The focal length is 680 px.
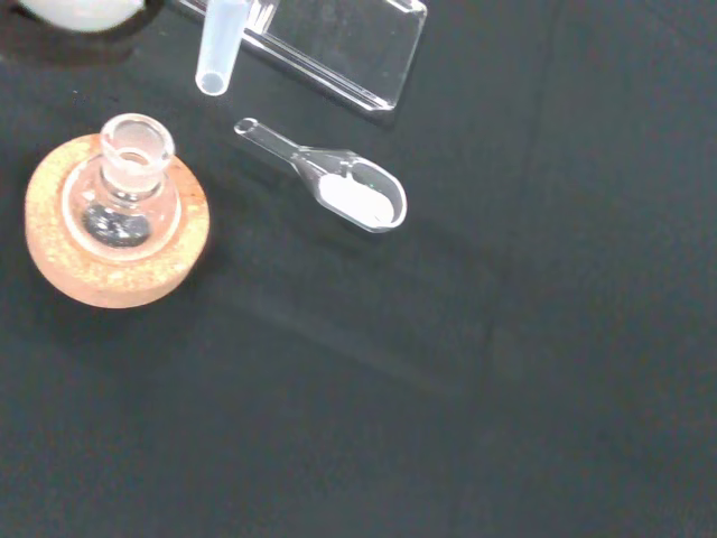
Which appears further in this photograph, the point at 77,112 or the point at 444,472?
the point at 444,472

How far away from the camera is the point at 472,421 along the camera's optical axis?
0.394m

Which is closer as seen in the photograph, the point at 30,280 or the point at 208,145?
the point at 30,280

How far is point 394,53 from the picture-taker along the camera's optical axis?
45.9 cm

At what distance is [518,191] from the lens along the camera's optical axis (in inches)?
18.42

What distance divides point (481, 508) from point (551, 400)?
0.085 metres

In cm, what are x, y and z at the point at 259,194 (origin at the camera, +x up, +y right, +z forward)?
(4.2, -5.7, 38.2)

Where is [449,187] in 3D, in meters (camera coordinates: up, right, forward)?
(0.053, 0.057, 0.443)

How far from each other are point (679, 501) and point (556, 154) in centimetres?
24.6

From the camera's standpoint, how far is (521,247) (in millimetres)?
453

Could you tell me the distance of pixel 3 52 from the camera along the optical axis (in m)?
0.346

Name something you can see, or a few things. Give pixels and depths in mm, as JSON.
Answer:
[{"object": "flask", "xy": [120, 222], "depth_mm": 307}]

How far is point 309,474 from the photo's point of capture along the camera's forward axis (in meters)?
0.344

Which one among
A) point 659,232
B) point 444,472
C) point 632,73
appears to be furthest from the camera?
point 632,73

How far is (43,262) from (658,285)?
403mm

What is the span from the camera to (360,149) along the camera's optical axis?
1.384 feet

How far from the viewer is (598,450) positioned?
0.426m

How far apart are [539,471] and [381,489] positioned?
0.342 feet
